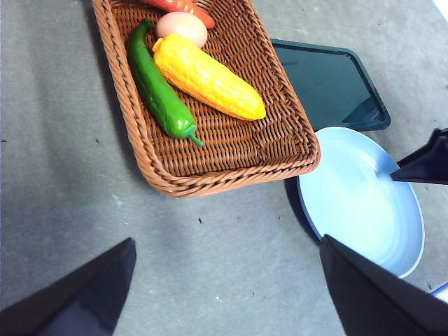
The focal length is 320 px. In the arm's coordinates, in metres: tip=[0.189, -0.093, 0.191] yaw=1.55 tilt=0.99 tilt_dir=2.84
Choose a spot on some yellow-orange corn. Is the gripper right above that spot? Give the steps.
Yellow-orange corn: pixel (208, 77)
Going straight down, the gripper lands at: (145, 313)
Offset right in the image ≈ 0.021 m
Offset up in the image ≈ 0.215 m
Image right, in the arm's axes = (cos(yaw), sin(yaw)) = (cos(1.55), sin(1.55)) = (0.021, 1.000)
Image up, in the arm's axes = (-sin(yaw), cos(yaw)) = (-1.000, 0.021)
Move = offset right × image right + offset up × image up = 0.021 × (0.021, 1.000) + 0.215 × (-1.000, 0.021) = (-0.215, 0.026) m
New position = tip + move = (0.189, -0.093) + (-0.215, 0.026) = (-0.026, -0.067) m
Distance to move = √((-0.215)² + 0.026²) = 0.217 m
Lined up (within 0.02 m)? 0.217 ≥ 0.02, so no
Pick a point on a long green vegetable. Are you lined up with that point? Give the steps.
Long green vegetable: pixel (158, 85)
Going straight down, the gripper lands at: (145, 313)
Offset right in the image ≈ -0.026 m, after correcting for the viewing angle (in raw pixels, the point is right of the landing spot)
Offset up in the image ≈ 0.195 m
Image right, in the arm's axes = (cos(yaw), sin(yaw)) = (cos(1.55), sin(1.55)) = (0.021, 1.000)
Image up, in the arm's axes = (-sin(yaw), cos(yaw)) = (-1.000, 0.021)
Move = offset right × image right + offset up × image up = -0.026 × (0.021, 1.000) + 0.195 × (-1.000, 0.021) = (-0.196, -0.022) m
New position = tip + move = (0.189, -0.093) + (-0.196, -0.022) = (-0.007, -0.115) m
Distance to move = √((-0.196)² + (-0.022)²) = 0.197 m
Lined up (within 0.02 m)? 0.197 ≥ 0.02, so no
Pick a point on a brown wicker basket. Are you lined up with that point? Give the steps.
Brown wicker basket: pixel (210, 183)
Going straight down, the gripper lands at: (145, 313)
Offset right in the image ≈ 0.027 m
Offset up in the image ≈ 0.091 m
Image right, in the arm's axes = (cos(yaw), sin(yaw)) = (cos(1.55), sin(1.55)) = (0.021, 1.000)
Image up, in the arm's axes = (-sin(yaw), cos(yaw)) = (-1.000, 0.021)
Move = offset right × image right + offset up × image up = 0.027 × (0.021, 1.000) + 0.091 × (-1.000, 0.021) = (-0.090, 0.029) m
New position = tip + move = (0.189, -0.093) + (-0.090, 0.029) = (0.099, -0.064) m
Distance to move = √((-0.090)² + 0.029²) = 0.095 m
Lined up (within 0.02 m)? 0.095 ≥ 0.02, so no
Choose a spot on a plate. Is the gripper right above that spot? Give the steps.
Plate: pixel (357, 197)
Going straight down, the gripper lands at: (145, 313)
Offset right in the image ≈ 0.255 m
Offset up in the image ≈ 0.155 m
Image right, in the arm's axes = (cos(yaw), sin(yaw)) = (cos(1.55), sin(1.55)) = (0.021, 1.000)
Image up, in the arm's axes = (-sin(yaw), cos(yaw)) = (-1.000, 0.021)
Move = offset right × image right + offset up × image up = 0.255 × (0.021, 1.000) + 0.155 × (-1.000, 0.021) = (-0.150, 0.258) m
New position = tip + move = (0.189, -0.093) + (-0.150, 0.258) = (0.039, 0.165) m
Distance to move = √((-0.150)² + 0.258²) = 0.298 m
Lined up (within 0.02 m)? 0.298 ≥ 0.02, so no
